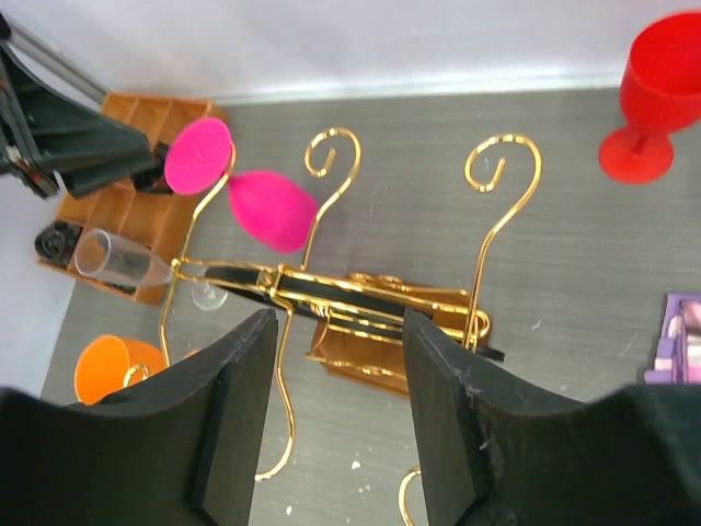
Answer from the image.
does the spot at 462,227 sit further than 83 centimeters away from the lens Nope
In this picture, how far from the camera is the spot at 226,274? No need to be exact. 31 centimeters
Which of these is closer to the viewer: the spot at 290,37 or the spot at 418,390? The spot at 418,390
Find the distance between the spot at 620,254 and the camera. No need to be exact. 48 centimeters
Is the spot at 206,444 nearer to the camera than the spot at 374,275, or the other way round? The spot at 206,444
If you measured straight from the spot at 374,275 to the spot at 290,37 with a ruler, what would you get? No need to be exact. 35 centimeters
